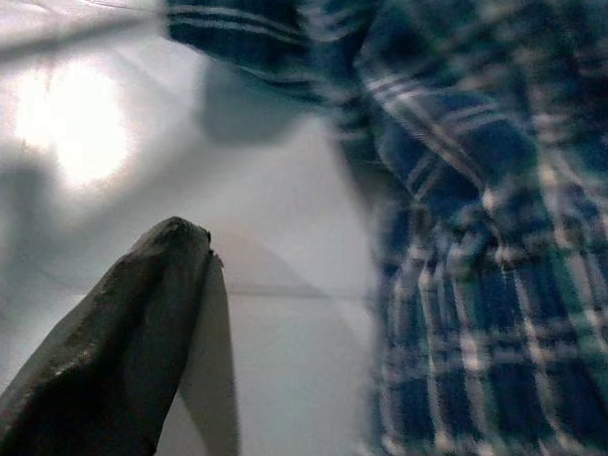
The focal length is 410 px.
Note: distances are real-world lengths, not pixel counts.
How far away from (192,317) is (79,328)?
0.076 feet

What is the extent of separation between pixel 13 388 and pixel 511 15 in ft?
0.448

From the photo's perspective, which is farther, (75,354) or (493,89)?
(493,89)

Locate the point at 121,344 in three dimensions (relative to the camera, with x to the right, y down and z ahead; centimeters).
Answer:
(-2.7, 1.7, 6.1)

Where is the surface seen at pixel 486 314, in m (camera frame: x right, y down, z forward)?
(0.039, 0.018, 0.086)

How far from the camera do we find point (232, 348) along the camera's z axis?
9.4 centimetres

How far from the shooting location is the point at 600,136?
0.107 meters

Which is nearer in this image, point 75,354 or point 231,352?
point 75,354

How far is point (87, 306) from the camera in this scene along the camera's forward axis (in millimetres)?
68

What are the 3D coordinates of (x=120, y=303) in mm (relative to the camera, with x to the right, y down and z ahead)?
(-29, 12, 64)

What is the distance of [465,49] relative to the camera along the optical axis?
111 mm

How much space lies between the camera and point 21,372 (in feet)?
0.206

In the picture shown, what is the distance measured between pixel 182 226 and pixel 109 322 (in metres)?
0.032

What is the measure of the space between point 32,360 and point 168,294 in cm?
2.2

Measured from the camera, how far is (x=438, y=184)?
94 mm

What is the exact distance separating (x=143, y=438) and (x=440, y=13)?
0.121 metres

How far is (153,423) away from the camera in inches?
2.70

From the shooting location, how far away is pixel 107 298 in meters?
0.065

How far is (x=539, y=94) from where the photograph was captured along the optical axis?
117mm

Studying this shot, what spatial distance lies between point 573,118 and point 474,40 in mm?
36

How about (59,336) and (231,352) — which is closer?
(59,336)
